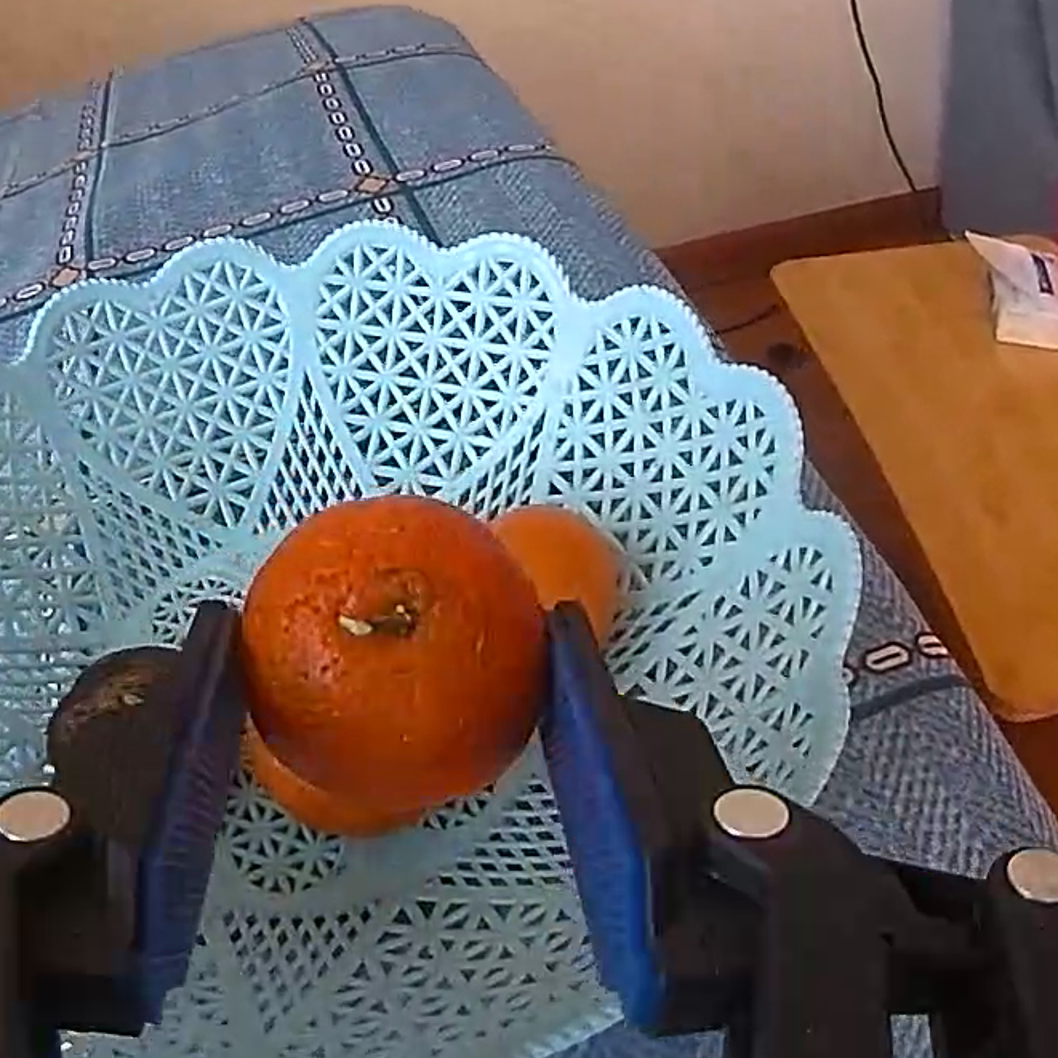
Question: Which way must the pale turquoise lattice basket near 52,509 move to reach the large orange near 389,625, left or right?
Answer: right

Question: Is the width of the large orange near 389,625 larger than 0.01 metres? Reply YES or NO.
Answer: YES

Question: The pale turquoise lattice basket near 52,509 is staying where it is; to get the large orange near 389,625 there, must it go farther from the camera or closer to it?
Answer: farther

